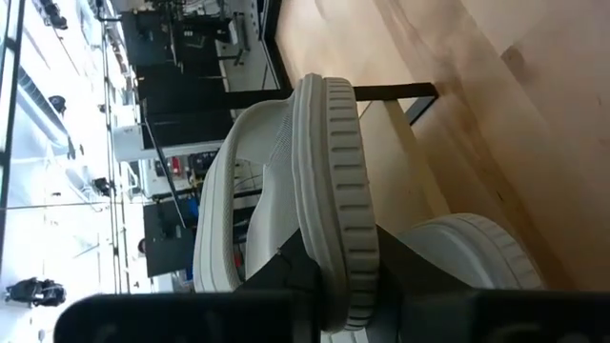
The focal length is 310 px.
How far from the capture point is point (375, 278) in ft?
0.227

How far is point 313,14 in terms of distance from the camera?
371mm

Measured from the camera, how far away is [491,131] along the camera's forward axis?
0.176 meters

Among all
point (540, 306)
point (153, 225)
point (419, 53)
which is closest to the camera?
point (540, 306)

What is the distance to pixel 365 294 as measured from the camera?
7.2cm

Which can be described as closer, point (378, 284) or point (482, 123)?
point (378, 284)

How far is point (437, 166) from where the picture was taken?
8.66 inches

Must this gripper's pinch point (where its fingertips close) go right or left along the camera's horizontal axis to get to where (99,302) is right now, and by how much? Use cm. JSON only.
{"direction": "left", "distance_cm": 3.4}

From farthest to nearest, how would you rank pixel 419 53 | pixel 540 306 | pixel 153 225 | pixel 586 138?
1. pixel 153 225
2. pixel 419 53
3. pixel 586 138
4. pixel 540 306

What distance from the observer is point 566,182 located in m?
0.144

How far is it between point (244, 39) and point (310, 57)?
4.185m

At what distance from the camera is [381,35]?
25.4 cm

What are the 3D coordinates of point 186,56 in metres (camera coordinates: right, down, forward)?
(-1.690, -1.641, 4.276)

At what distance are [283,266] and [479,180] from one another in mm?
164

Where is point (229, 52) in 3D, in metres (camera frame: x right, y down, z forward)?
(-1.133, -1.756, 4.443)

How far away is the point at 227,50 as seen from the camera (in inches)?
175.59

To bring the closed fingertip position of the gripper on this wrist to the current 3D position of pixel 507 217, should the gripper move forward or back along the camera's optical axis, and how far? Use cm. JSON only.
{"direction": "forward", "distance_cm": 6.6}

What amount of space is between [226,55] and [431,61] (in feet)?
15.646

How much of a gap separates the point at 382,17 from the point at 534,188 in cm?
17.1

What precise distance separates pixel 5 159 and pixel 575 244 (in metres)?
3.388

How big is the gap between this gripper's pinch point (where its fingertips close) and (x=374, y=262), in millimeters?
39

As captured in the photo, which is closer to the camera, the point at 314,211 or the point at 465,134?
the point at 314,211

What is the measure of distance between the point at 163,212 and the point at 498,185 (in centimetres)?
319.7

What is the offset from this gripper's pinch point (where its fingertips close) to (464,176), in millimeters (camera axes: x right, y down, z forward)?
(91, -18, 89)

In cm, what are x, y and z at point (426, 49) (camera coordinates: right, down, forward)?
(8.2, -8.6, 21.2)

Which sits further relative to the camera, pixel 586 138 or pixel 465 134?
pixel 465 134

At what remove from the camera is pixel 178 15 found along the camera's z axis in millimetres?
3952
